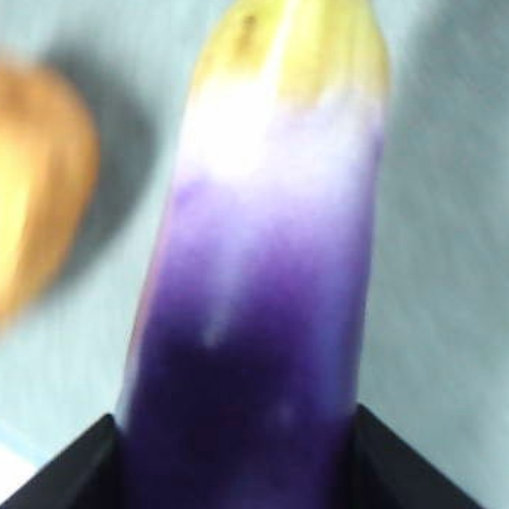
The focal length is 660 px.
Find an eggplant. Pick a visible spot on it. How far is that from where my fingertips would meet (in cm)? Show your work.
Where the fingertips would meet: at (235, 432), depth ≈ 12.3 cm
Eggplant: at (236, 407), depth ≈ 9.1 cm
Ahead = object depth - fingertip depth = 9.1 - 12.3 = -3.2 cm
Right of the fingertips ≈ 0.0 cm
Down from the fingertips ≈ -1.1 cm
Total distance = √(ahead² + right² + down²) = √((-3.2)² + 0.0² + (-1.1)²) = 3.4 cm
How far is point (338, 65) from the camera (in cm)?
9.9
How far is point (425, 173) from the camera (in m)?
0.19
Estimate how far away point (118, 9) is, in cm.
20.2
